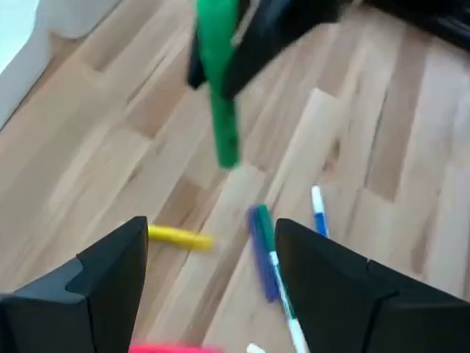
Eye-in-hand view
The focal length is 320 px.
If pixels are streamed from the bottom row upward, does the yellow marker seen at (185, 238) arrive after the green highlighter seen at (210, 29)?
no
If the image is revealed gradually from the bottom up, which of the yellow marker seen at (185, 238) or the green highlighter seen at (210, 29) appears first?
the yellow marker
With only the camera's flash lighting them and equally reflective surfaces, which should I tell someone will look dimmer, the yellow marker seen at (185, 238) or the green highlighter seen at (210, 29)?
the yellow marker
